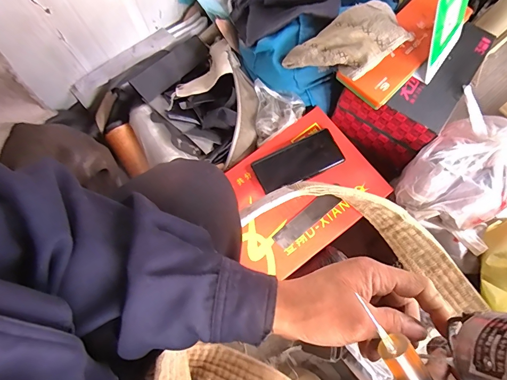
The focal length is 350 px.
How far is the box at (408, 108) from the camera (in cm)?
64.3
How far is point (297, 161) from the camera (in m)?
0.644
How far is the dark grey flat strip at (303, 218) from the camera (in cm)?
62.9
